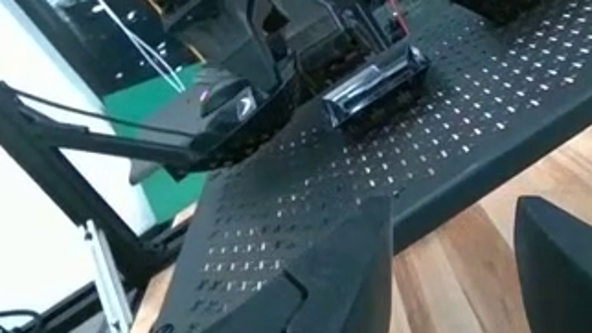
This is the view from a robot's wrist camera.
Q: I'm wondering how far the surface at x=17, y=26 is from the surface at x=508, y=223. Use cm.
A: ~375.2cm
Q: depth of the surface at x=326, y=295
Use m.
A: ~0.070m
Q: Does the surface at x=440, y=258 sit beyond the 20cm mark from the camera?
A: Yes
